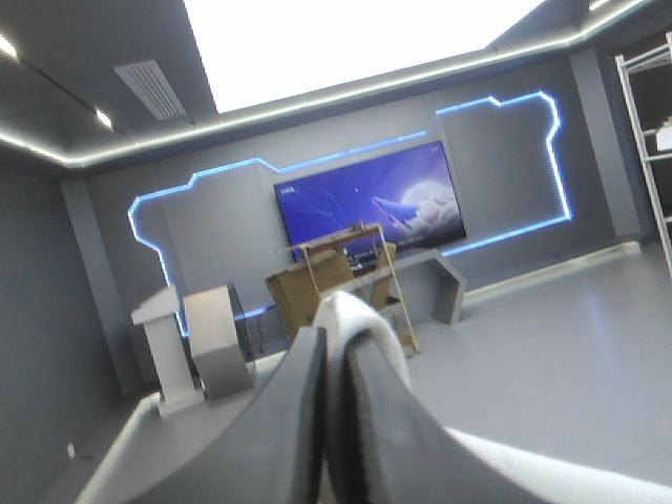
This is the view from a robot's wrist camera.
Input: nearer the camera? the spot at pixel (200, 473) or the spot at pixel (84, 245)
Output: The spot at pixel (200, 473)
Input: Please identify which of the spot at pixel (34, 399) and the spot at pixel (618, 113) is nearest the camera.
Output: The spot at pixel (34, 399)
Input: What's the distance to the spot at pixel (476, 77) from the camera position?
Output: Roughly 596 centimetres
